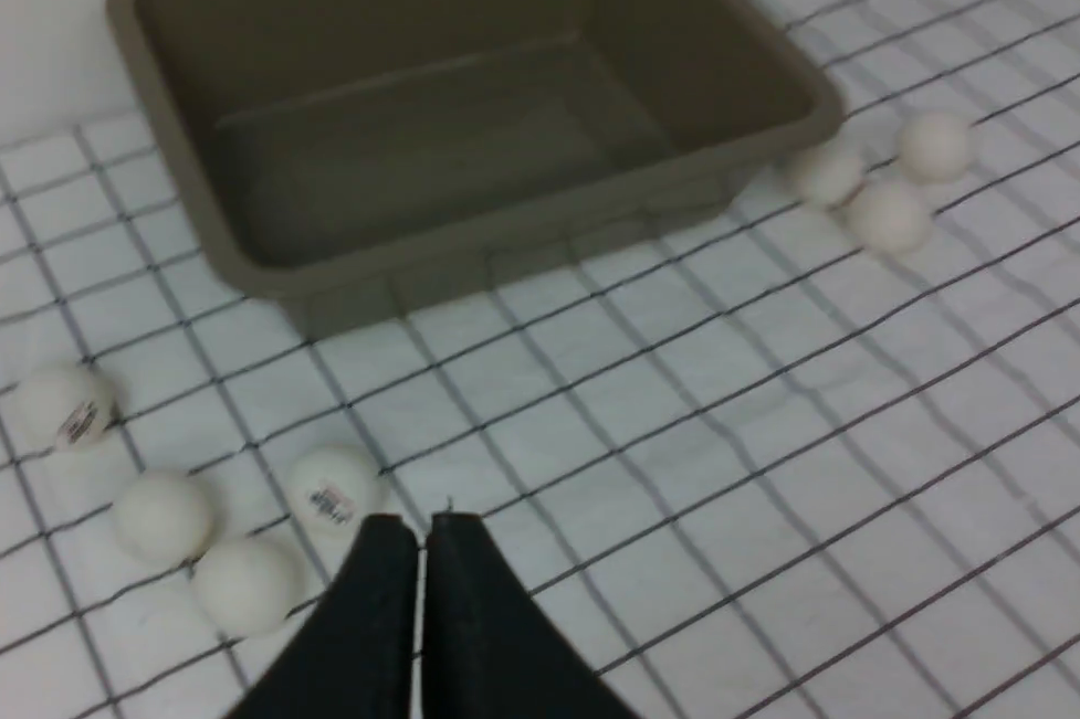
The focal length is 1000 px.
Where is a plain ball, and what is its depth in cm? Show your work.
Pixel: (933, 139)
Edges: (937, 112), (937, 182)
Apparent size = 182 - 112 = 70 px
Actual size ~ 4.5 cm
Depth = focal length * actual size / apparent size = 1000 * 4.5 / 70 = 64.3 cm
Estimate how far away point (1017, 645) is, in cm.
42.9
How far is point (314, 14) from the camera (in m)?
0.536
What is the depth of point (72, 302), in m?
0.515
